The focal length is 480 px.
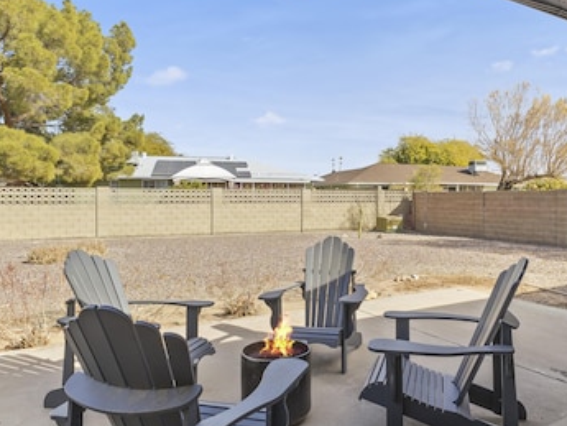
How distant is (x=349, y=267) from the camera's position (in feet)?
13.3

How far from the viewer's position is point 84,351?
1591 millimetres

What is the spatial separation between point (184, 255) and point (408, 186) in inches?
536

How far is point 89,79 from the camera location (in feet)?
52.2

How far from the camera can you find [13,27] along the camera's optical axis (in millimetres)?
14349

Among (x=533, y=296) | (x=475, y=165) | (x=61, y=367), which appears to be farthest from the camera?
(x=475, y=165)

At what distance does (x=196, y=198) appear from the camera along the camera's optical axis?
15.6m

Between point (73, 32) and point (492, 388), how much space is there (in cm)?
1573

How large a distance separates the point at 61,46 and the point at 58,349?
43.5 feet

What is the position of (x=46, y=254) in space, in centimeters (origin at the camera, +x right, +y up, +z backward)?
(-448, -79, -991)

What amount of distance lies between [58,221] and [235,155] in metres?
17.9

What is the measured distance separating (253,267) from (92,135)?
9186 millimetres

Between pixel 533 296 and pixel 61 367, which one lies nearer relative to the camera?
pixel 61 367

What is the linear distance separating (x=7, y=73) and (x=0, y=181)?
13.5ft

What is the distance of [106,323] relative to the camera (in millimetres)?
1551

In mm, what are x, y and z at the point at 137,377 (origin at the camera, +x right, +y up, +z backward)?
(-438, -504, -1554)

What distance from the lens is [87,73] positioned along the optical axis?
51.4ft

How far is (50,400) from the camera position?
3.08m

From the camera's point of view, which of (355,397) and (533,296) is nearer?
(355,397)

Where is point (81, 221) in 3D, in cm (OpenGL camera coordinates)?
(-557, -23, -1433)

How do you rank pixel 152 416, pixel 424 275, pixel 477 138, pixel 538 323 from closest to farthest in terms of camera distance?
1. pixel 152 416
2. pixel 538 323
3. pixel 424 275
4. pixel 477 138

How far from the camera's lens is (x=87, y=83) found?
625 inches
